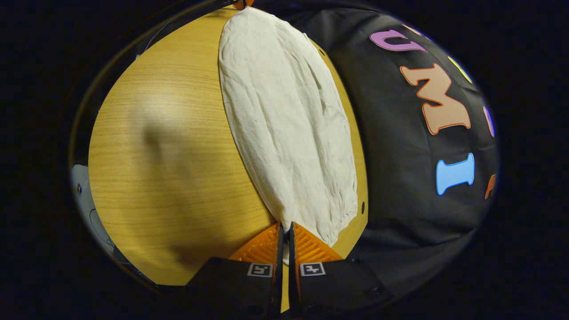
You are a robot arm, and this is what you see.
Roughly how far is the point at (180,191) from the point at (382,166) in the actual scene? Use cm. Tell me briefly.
The distance of the point at (180,191) from the point at (382,166) is about 66.7 centimeters.
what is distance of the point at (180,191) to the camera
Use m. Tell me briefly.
The point at (180,191) appears at a camera distance of 0.079 meters.
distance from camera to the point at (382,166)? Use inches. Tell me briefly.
The point at (382,166) appears at a camera distance of 20.5 inches.
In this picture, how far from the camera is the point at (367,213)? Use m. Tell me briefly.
From where the picture was taken, the point at (367,213) is about 0.577 meters away.
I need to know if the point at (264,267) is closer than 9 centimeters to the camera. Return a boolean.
True
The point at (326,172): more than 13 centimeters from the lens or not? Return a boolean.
True
